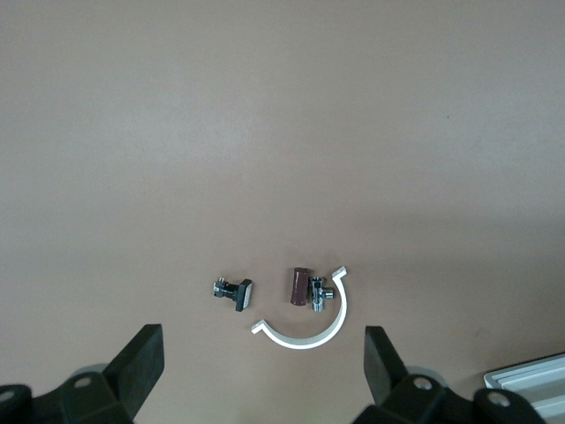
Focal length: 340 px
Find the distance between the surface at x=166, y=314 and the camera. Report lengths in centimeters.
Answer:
63.4 centimeters
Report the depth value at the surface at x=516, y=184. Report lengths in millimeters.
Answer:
570 millimeters
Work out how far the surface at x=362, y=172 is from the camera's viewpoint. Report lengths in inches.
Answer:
22.9 inches
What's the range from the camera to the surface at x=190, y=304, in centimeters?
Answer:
62.9 centimeters
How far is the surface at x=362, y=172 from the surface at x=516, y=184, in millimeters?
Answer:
258 millimeters
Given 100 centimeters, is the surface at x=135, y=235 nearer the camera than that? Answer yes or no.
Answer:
Yes
